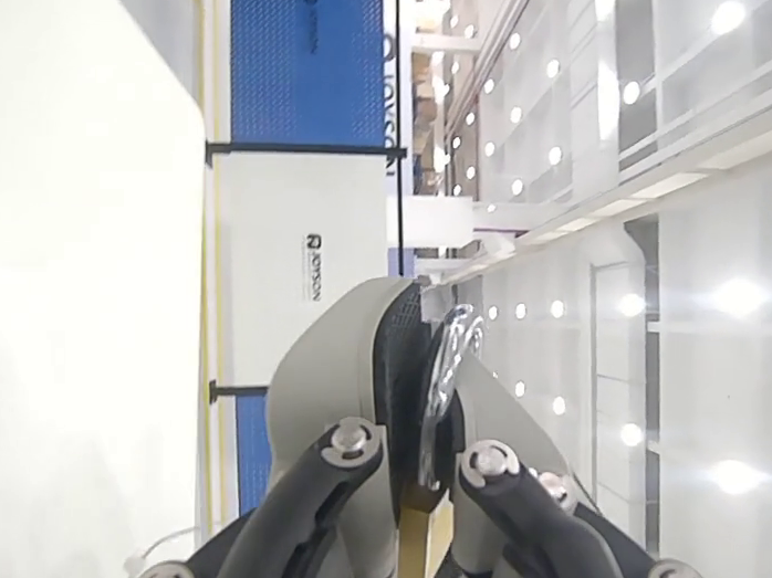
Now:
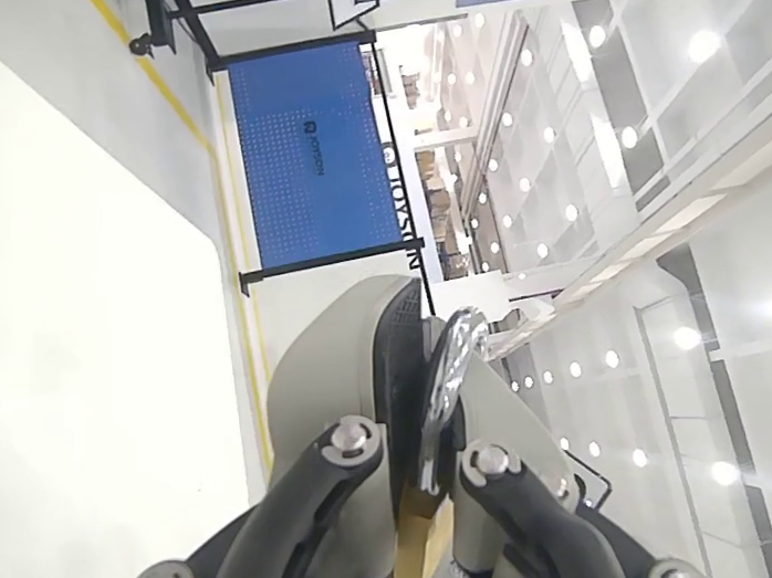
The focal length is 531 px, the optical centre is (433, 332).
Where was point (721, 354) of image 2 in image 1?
[659, 326]
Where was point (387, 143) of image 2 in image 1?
[389, 35]
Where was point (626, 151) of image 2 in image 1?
[624, 106]
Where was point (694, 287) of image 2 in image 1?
[651, 258]
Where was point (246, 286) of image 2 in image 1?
[210, 157]
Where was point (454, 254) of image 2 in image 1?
[428, 170]
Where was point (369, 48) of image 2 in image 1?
out of view
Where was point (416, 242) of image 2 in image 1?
[398, 151]
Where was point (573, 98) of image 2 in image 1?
[586, 36]
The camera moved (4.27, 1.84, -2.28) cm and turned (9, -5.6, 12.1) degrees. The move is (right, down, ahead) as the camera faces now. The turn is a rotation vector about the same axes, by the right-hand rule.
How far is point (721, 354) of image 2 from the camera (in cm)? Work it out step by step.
Match in image 1: (659, 326)
Lens distortion: small
With the camera's turn undone = (659, 326) rotated by (-9, 5.6, -12.1) degrees = (726, 355)
Disparity in x = 726 - 721 = 5 px, too small to triangulate
Depth ~ 651.1 cm
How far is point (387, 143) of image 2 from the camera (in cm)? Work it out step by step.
Match in image 1: (389, 35)
Lens distortion: small
With the camera's turn undone = (389, 35) rotated by (-9, 5.6, -12.1) degrees = (394, 147)
Disparity in x = 394 - 387 = 7 px, too small to triangulate
Depth ~ 372.0 cm
